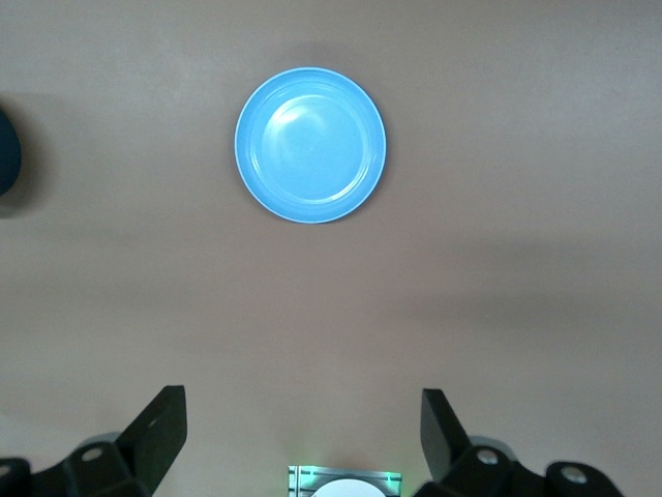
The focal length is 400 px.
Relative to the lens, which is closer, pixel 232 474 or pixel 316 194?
pixel 316 194

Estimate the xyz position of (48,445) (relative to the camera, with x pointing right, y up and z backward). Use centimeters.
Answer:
(-49.9, -34.2, -69.3)

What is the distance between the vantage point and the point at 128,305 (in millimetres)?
617

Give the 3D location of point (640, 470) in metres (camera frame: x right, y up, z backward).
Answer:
(0.505, -0.362, -0.655)

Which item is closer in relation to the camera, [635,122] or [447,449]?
[447,449]

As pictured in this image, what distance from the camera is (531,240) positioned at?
0.563 metres

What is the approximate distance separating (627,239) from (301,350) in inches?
19.58

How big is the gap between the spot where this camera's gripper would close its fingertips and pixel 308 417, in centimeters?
53.8

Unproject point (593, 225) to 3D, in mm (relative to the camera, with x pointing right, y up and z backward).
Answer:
(362, 35, -553)

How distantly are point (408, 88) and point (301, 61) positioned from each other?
0.142 m

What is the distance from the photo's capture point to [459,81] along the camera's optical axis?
1.682ft

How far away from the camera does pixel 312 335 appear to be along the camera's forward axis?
61.6cm

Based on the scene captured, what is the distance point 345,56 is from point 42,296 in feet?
1.901

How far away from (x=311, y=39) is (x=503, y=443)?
26.60 inches

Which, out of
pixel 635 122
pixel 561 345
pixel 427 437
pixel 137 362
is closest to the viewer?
pixel 427 437

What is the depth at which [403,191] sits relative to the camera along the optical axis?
552 mm

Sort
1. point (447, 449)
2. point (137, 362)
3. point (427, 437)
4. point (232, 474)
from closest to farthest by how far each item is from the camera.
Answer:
point (447, 449)
point (427, 437)
point (137, 362)
point (232, 474)

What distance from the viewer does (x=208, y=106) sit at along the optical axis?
53.4 centimetres

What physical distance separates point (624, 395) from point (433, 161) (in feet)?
1.567

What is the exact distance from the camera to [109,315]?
622 millimetres

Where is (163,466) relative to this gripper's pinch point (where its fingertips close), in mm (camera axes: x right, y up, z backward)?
(-45, -12, 33)

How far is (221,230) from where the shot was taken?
57.8 centimetres

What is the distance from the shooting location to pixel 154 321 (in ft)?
2.040

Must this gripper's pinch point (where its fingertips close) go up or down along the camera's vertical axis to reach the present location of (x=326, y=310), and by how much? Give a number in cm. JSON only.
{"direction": "down", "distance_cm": 3.0}

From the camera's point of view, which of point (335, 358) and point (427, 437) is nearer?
point (427, 437)

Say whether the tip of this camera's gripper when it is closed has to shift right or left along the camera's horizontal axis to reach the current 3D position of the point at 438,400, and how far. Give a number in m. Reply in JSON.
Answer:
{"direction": "right", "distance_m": 0.046}

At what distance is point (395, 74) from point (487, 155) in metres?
0.163
